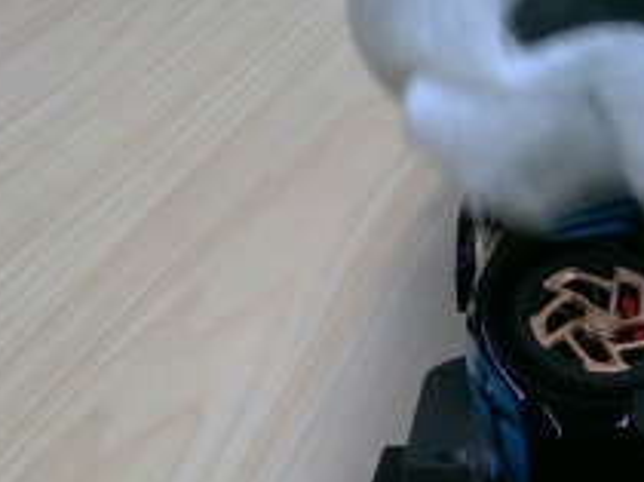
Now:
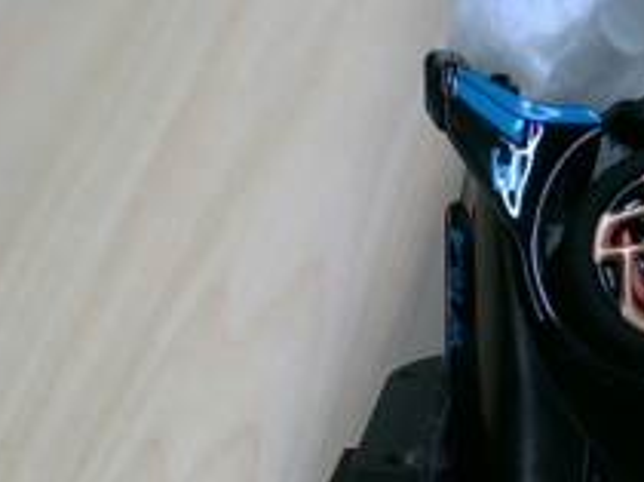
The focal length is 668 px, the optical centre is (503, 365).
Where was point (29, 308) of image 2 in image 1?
[8, 305]
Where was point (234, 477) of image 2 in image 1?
[166, 451]
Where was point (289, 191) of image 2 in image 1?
[275, 231]
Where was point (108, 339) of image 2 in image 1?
[76, 331]
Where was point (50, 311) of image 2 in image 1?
[27, 308]
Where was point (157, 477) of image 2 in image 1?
[87, 449]
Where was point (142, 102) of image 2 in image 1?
[162, 166]
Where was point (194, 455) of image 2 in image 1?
[130, 431]
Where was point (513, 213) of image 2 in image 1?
moved
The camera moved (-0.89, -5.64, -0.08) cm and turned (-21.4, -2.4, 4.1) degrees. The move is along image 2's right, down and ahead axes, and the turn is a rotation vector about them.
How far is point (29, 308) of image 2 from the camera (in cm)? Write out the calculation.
Same point in image 1: (8, 305)
Lens distortion: small
With the camera's turn undone = (8, 305) rotated by (21.4, 2.4, -4.1) degrees = (-8, 78)
Parallax in y = 78 − 308 = -230 px
Pixels from centre = 78 − 365 = -287 px
Depth = (focal length × move down − pixels from centre × move ahead) ÷ parallax = (668 × (-5.64) − (-287) × (-0.08)) ÷ (-230) = (-3767.52 − 22.96) ÷ (-230) = -3790.48 ÷ (-230) = 16.5 cm
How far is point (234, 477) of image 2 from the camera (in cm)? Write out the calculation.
Same point in image 1: (166, 451)
Lens distortion: small
With the camera's turn undone = (166, 451) rotated by (21.4, 2.4, -4.1) degrees = (194, 222)
Parallax in y = 222 − 477 = -255 px
Pixels from centre = 222 − 365 = -143 px
Depth = (focal length × move down − pixels from centre × move ahead) ÷ parallax = (668 × (-5.64) − (-143) × (-0.08)) ÷ (-255) = (-3767.52 − 11.44) ÷ (-255) = -3778.96 ÷ (-255) = 14.8 cm
